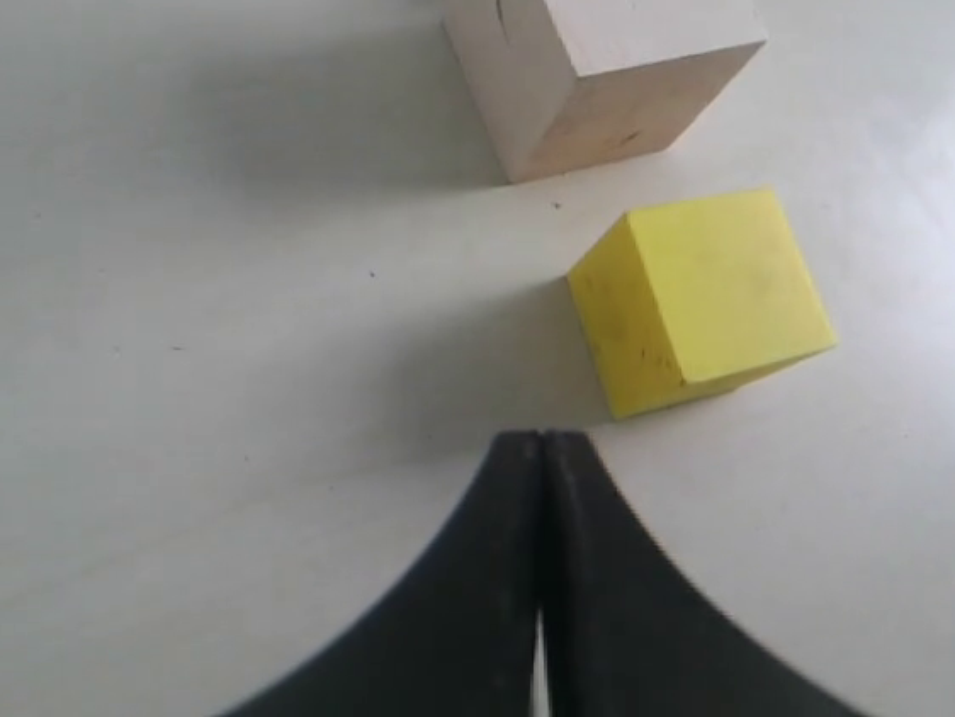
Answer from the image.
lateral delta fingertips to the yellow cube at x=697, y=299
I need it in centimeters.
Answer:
right by 4.9 centimeters
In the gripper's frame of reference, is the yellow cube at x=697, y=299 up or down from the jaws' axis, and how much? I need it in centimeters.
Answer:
down by 3.1 centimeters
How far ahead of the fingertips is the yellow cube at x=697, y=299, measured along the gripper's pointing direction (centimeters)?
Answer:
14.7 centimeters
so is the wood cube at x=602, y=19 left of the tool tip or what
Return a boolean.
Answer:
false
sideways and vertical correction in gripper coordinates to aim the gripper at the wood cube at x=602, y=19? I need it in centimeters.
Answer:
right by 1.8 centimeters, up by 5.3 centimeters
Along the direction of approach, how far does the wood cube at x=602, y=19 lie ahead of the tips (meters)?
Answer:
0.184 meters
